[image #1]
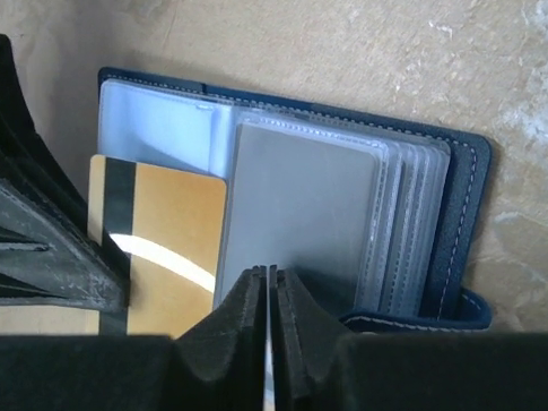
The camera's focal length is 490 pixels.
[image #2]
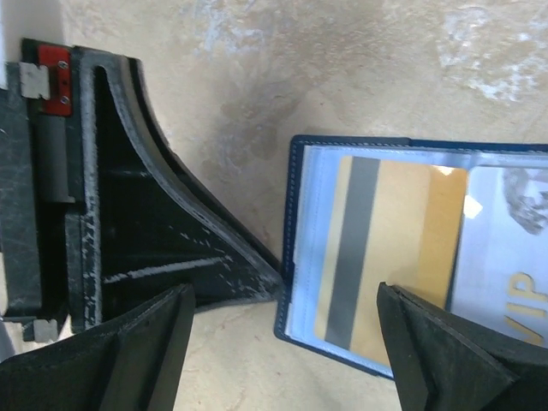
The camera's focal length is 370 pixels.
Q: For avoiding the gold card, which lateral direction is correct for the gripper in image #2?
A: Left
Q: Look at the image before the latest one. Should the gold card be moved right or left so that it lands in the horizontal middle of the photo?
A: Right
